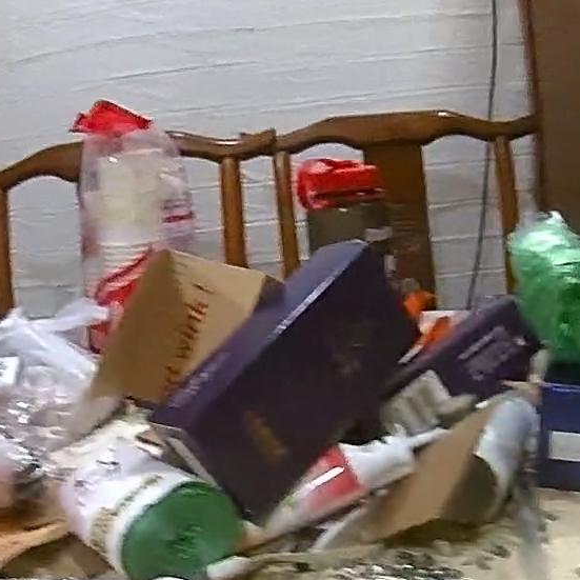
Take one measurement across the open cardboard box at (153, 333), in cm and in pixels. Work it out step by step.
True span ≈ 9.4 cm
Edges: (87, 400), (223, 264)
Apparent span = √((223 - 87)² + (400 - 264)²) = 192 px
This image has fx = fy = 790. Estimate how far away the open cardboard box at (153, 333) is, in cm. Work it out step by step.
Depth = focal length · true span / apparent span = 790 · 9.4 / 192 = 38.7 cm
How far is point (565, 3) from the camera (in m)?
1.17
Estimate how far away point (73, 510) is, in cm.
36.5
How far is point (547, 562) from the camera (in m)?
0.33
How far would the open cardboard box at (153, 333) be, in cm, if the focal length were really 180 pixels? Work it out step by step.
Depth = focal length · true span / apparent span = 180 · 9.4 / 192 = 8.8 cm
